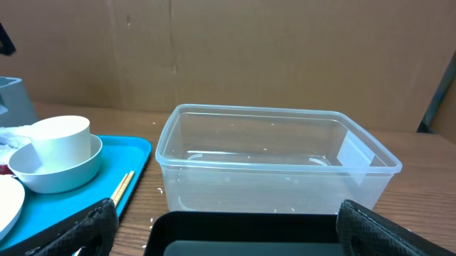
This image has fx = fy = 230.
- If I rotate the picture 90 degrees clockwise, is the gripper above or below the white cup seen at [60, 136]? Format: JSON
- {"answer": "below"}
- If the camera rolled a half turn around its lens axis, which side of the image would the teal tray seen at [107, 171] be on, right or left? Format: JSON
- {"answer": "right"}
